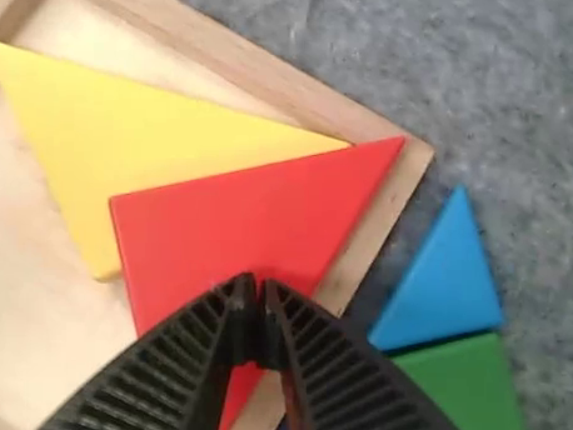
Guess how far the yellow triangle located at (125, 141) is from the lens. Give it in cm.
14.3
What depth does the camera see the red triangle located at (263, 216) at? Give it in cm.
13.4
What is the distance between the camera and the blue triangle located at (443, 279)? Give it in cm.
13.8
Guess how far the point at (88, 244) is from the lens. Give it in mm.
139
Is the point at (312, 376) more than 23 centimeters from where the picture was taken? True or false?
false
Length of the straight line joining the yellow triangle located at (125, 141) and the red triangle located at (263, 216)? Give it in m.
0.041
